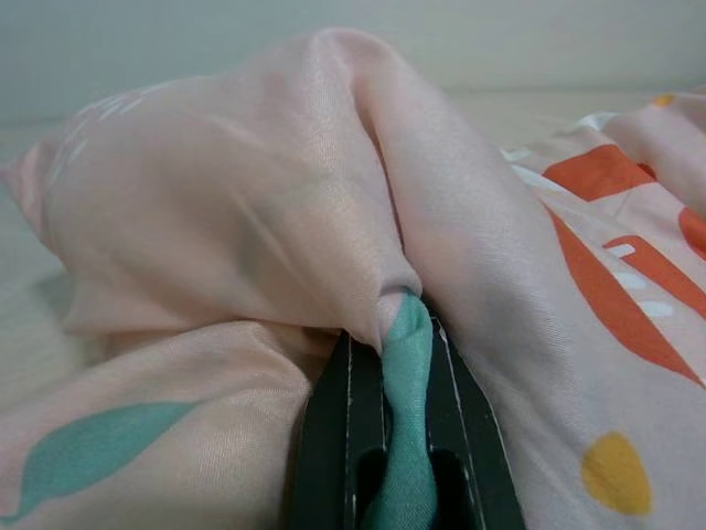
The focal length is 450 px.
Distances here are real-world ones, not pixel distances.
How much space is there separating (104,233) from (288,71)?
0.208 feet

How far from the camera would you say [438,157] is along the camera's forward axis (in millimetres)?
97

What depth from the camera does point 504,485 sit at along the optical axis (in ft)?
0.20

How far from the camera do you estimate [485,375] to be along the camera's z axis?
0.09 m

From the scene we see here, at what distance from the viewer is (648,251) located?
6.79 inches

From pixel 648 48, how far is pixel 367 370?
40.60 inches

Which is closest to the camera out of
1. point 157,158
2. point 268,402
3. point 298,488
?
point 298,488

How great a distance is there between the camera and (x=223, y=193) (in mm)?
101

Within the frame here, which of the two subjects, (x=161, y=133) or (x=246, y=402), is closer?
(x=246, y=402)

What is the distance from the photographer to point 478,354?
8.8cm

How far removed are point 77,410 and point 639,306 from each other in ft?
0.44

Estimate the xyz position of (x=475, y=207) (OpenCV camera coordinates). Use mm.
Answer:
(24, -12, 92)

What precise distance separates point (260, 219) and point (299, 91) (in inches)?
1.25

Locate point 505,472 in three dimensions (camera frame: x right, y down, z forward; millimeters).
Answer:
(22, 30, 65)

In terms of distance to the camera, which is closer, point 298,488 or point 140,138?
point 298,488

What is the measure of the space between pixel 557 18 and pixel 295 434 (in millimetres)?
934

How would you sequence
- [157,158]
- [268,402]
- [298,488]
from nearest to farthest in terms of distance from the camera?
1. [298,488]
2. [268,402]
3. [157,158]

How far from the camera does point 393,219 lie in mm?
97

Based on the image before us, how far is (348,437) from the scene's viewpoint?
69mm

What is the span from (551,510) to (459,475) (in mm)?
19

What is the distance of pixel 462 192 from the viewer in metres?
0.09

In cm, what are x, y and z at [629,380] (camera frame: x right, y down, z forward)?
(5.3, 2.3, 8.7)

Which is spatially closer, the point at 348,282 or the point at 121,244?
the point at 348,282
